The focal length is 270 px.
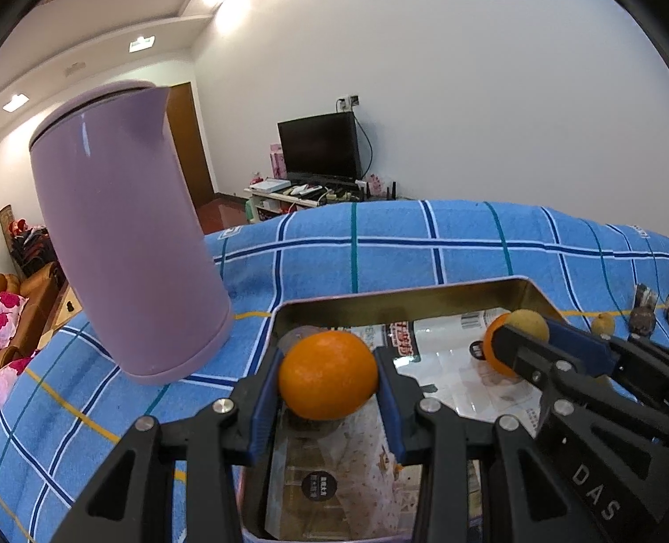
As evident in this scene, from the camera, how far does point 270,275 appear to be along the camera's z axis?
10.42 inches

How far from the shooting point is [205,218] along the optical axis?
10.616ft

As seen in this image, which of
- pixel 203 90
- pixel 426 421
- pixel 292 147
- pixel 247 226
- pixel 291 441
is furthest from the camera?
pixel 203 90

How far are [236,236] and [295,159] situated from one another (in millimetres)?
1811

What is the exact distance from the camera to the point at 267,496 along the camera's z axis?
0.337 ft

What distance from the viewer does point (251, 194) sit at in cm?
220.8

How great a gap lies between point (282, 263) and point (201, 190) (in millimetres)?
4160

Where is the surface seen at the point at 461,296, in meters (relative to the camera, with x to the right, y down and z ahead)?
(0.095, 0.018, 0.186)

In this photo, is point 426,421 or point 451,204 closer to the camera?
point 426,421

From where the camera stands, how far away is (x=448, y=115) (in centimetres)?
110.5

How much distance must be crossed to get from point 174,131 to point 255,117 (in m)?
1.828

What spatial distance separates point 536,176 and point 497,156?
0.209 m

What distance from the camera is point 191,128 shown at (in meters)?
3.243

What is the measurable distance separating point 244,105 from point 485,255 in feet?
9.608

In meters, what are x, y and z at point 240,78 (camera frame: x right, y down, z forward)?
(-0.963, -2.042, 2.179)

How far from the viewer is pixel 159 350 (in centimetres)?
16.8

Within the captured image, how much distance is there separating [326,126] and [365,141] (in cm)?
27.0

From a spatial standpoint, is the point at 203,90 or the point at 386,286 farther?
the point at 203,90

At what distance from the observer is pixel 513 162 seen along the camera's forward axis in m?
0.979

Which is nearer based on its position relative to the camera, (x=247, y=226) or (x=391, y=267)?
(x=391, y=267)

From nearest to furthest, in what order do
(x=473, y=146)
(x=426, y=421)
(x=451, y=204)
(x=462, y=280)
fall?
(x=426, y=421) < (x=462, y=280) < (x=451, y=204) < (x=473, y=146)

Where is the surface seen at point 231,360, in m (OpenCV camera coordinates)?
(-0.083, 0.071, 0.198)

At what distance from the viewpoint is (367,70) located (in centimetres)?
127.8
